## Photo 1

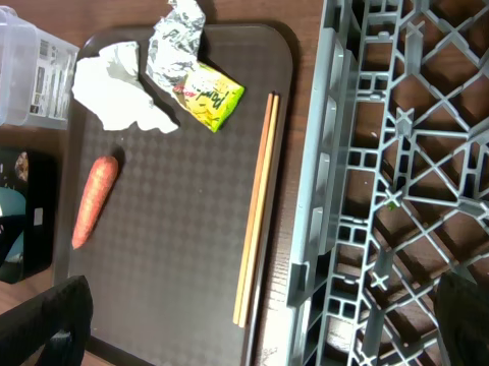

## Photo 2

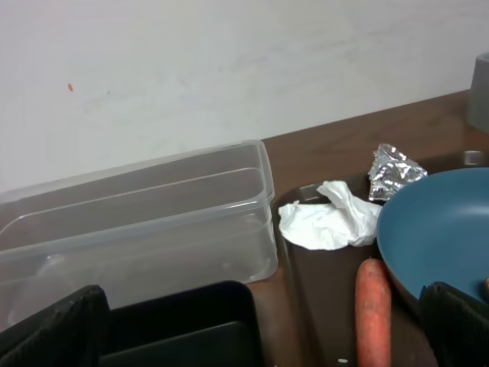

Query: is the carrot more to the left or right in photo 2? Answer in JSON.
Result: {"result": "right"}
